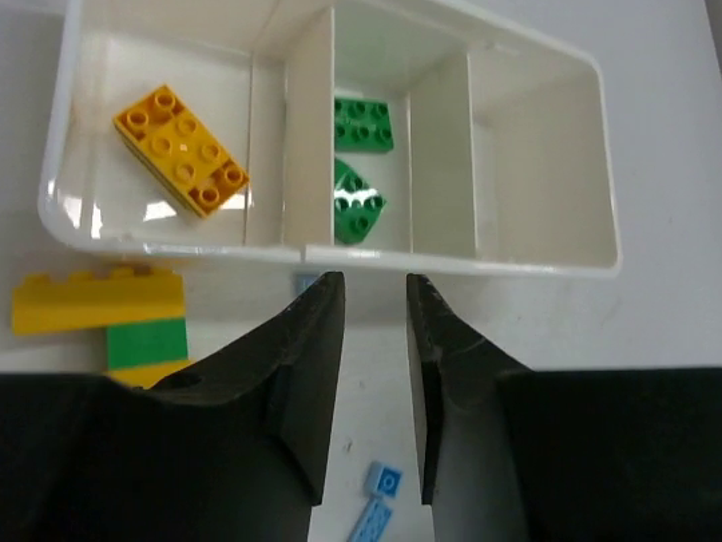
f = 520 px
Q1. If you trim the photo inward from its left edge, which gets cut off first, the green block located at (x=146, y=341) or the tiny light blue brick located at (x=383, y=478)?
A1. the green block

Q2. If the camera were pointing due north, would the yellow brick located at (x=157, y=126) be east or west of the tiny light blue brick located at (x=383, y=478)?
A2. west

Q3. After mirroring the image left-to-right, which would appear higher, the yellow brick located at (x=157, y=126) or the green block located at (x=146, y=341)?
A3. the yellow brick

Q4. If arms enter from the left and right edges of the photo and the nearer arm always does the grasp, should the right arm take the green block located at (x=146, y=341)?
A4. no

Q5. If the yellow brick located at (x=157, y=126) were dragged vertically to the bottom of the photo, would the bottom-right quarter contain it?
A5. no

